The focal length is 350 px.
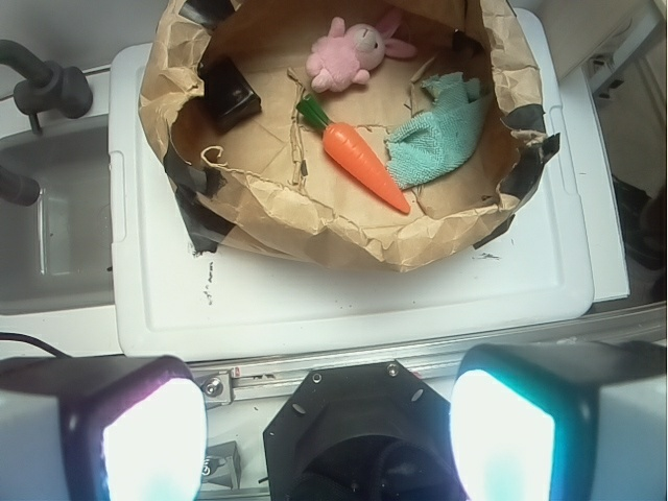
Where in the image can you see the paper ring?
(343, 224)

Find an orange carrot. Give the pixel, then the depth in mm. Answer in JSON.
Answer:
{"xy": [361, 161], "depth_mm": 277}

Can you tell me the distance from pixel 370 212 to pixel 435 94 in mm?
114

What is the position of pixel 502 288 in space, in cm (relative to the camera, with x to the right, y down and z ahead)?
(15.8, 2.8, 28.8)

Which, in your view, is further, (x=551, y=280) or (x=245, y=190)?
(x=551, y=280)

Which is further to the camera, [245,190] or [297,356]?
[297,356]

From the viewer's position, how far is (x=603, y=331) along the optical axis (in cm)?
28.7

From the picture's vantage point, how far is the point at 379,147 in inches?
11.67

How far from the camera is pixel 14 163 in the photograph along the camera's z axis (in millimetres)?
338

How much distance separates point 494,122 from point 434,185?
0.224 ft

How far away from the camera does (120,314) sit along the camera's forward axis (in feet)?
0.959

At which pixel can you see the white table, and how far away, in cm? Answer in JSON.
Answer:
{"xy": [343, 302], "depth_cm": 29.0}

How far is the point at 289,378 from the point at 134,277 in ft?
0.524

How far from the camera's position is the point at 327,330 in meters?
0.288

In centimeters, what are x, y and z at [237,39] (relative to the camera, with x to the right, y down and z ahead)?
(-6.9, -18.6, 28.7)

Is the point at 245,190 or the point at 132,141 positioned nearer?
the point at 245,190

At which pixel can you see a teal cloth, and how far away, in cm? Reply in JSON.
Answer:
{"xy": [437, 130], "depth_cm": 27.7}

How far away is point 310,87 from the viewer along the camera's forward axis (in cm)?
30.1

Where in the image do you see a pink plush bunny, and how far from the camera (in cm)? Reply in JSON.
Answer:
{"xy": [350, 51], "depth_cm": 27.3}

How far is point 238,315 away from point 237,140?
0.153m

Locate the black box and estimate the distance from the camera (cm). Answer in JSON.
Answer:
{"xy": [230, 93], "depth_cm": 28.2}

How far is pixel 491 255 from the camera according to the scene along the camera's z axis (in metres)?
0.291

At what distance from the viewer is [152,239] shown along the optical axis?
0.297 meters
